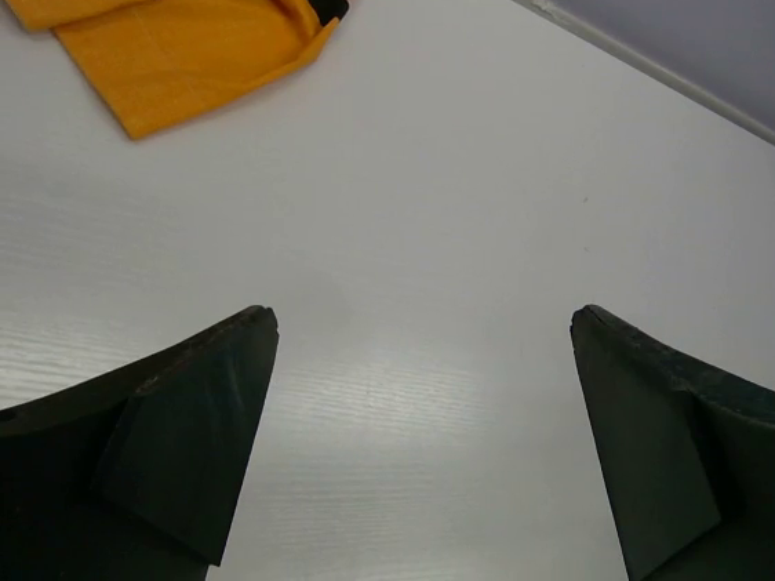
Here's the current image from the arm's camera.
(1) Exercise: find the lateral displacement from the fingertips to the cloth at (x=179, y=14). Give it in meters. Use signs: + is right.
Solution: -0.161
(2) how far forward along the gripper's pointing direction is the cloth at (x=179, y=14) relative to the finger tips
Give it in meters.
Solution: 0.252
